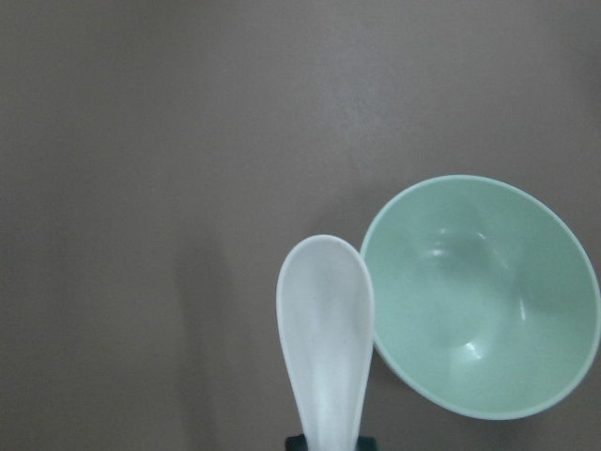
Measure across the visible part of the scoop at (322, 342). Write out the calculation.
Real size ≈ 3.6 cm
Opposite edges: (281, 342), (372, 342)
Size in pixels = 372 − 281 = 91 px
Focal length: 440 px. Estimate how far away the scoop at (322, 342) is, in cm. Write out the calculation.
Distance from the camera = focal length × real size / size in pixels = 440 × 3.6 / 91 = 17.4 cm
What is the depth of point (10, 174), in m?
0.302
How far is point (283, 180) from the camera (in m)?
0.314
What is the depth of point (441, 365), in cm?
26.3
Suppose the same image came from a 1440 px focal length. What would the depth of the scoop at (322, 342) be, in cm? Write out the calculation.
Distance from the camera = focal length × real size / size in pixels = 1440 × 3.6 / 91 = 57.0 cm
